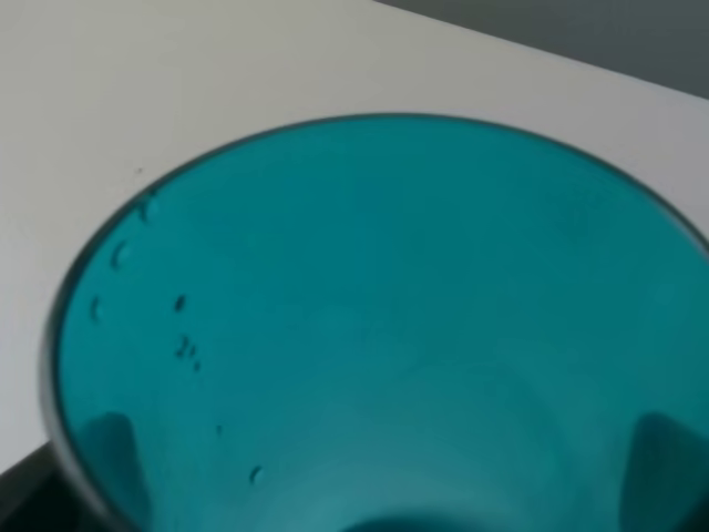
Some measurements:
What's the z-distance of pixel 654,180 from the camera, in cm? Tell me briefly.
It's roughly 22.4 cm from the lens.
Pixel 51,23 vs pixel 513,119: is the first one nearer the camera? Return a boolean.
False
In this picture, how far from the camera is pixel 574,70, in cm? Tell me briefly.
I'd say 26.8 cm.
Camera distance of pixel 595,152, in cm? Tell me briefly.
Somewhere near 23.3 cm.
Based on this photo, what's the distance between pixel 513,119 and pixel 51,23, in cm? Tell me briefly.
Close to 20.4 cm.
